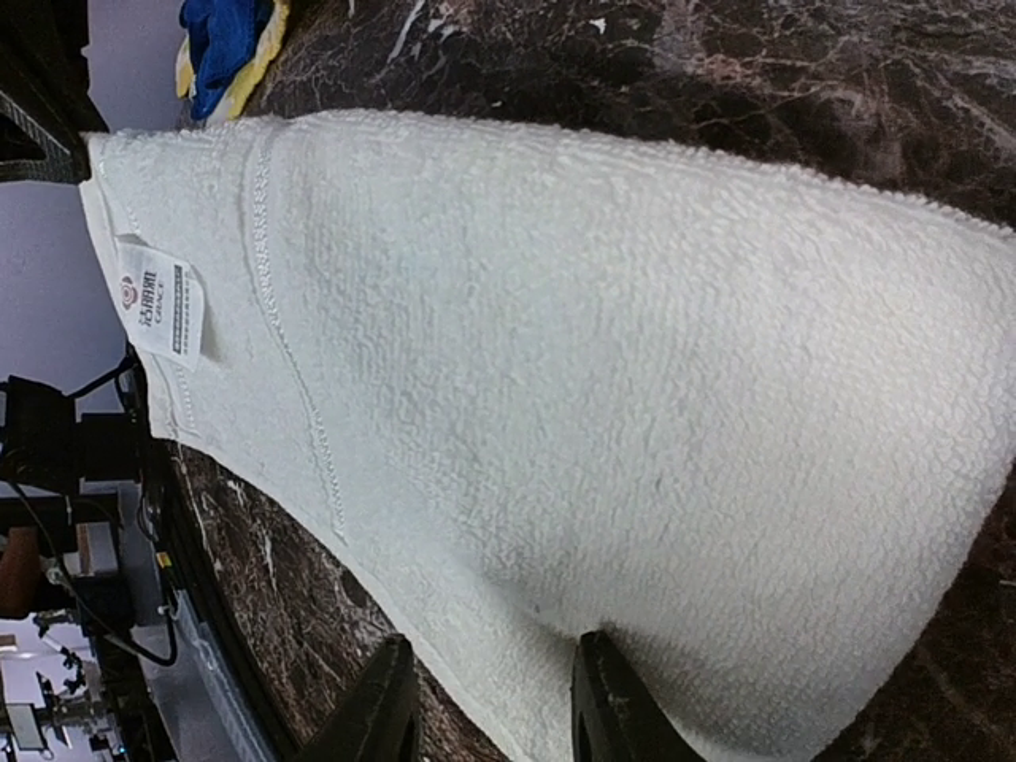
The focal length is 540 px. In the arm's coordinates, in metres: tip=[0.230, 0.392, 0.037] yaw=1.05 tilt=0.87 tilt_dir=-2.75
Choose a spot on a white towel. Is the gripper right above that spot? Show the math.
White towel: at (675, 397)
Spot straight below the gripper: (528, 642)
Error right in the image ≈ 0.035 m
Error up in the image ≈ 0.049 m
Image right, in the arm's axes = (cos(yaw), sin(yaw)) = (cos(1.05), sin(1.05)) = (0.498, 0.867)
Image up, in the arm's axes = (-sin(yaw), cos(yaw)) = (-0.867, 0.498)
Move = error right × image right + error up × image up = 0.035 × (0.498, 0.867) + 0.049 × (-0.867, 0.498) = (-0.025, 0.055) m
Goal = tip + move = (0.230, 0.392) + (-0.025, 0.055) = (0.205, 0.447) m
Length of the move = √((-0.025)² + 0.055²) = 0.060 m
Lined up (within 0.02 m)? 0.060 ≥ 0.02, so no
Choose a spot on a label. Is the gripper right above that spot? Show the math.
Label: at (161, 300)
Spot straight below the gripper: (528, 642)
Error right in the image ≈ -0.090 m
Error up in the image ≈ 0.077 m
Image right, in the arm's axes = (cos(yaw), sin(yaw)) = (cos(1.05), sin(1.05)) = (0.498, 0.867)
Image up, in the arm's axes = (-sin(yaw), cos(yaw)) = (-0.867, 0.498)
Move = error right × image right + error up × image up = -0.090 × (0.498, 0.867) + 0.077 × (-0.867, 0.498) = (-0.112, -0.040) m
Goal = tip + move = (0.230, 0.392) + (-0.112, -0.040) = (0.118, 0.352) m
Length of the move = √((-0.112)² + (-0.040)²) = 0.119 m
Lined up (within 0.02 m)? 0.119 ≥ 0.02, so no
